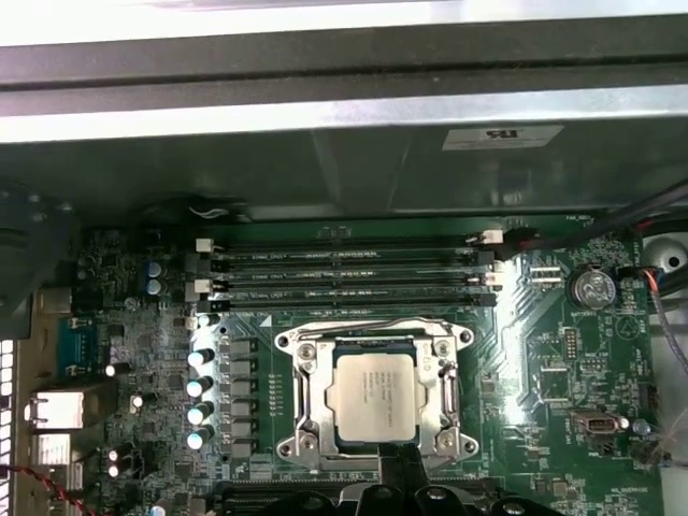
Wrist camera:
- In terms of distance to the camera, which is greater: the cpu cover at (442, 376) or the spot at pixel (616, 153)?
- The cpu cover at (442, 376).
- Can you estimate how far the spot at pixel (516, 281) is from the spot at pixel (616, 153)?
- Around 0.098 m.
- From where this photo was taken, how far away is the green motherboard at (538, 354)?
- Around 0.218 m.
